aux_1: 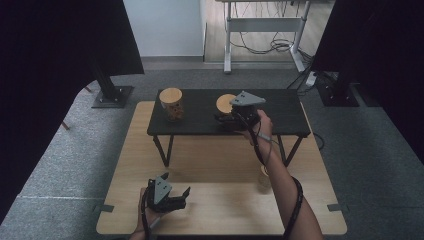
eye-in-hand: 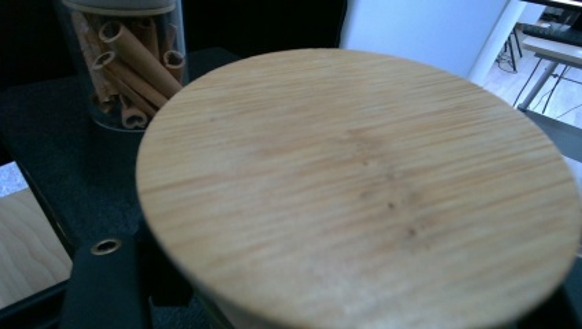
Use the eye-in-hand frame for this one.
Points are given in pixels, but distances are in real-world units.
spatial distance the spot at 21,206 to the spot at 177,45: 14.8 inches
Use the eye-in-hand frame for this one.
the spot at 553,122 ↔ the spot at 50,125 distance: 71.6 inches
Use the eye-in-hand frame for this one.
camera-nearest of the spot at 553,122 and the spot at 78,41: The spot at 78,41
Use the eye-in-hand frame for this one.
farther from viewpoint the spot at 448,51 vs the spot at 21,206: The spot at 448,51
